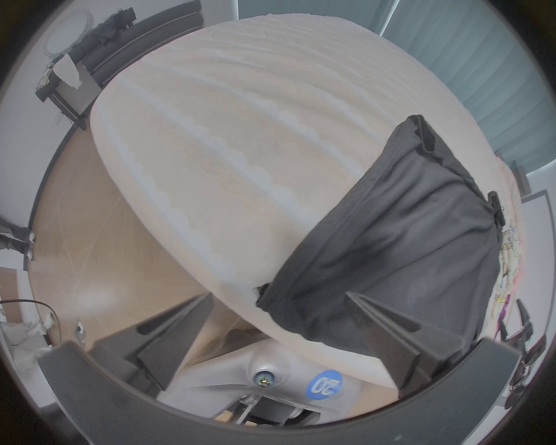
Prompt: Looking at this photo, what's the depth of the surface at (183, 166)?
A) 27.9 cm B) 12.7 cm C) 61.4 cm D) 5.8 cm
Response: B

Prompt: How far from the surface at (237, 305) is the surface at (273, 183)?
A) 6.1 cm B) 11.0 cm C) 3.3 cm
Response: B

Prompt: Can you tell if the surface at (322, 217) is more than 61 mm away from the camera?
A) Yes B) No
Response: A

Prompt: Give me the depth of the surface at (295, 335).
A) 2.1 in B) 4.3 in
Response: B

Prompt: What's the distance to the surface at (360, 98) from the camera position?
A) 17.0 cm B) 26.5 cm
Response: A

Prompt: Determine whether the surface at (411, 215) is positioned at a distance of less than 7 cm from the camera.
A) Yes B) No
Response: B

